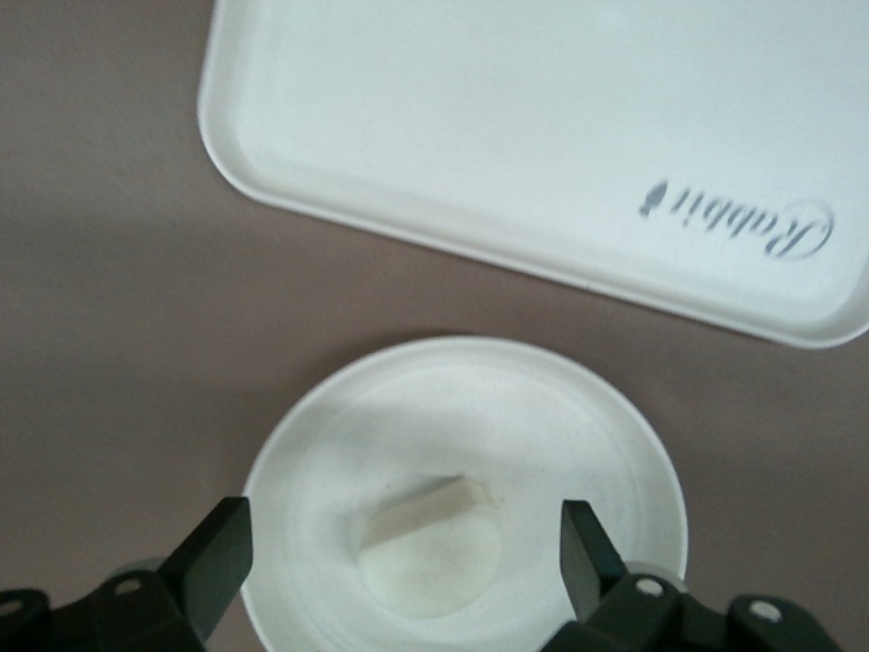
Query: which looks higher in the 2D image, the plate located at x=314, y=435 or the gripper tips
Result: The plate located at x=314, y=435
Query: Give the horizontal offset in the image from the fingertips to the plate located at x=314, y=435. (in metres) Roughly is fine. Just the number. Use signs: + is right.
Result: -0.04
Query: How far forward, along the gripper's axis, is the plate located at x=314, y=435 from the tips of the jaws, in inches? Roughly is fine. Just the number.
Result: 3
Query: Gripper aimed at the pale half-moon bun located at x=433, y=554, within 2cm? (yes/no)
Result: No
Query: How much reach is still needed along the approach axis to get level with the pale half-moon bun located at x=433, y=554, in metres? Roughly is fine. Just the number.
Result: 0.05
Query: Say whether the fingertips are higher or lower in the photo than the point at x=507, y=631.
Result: Higher
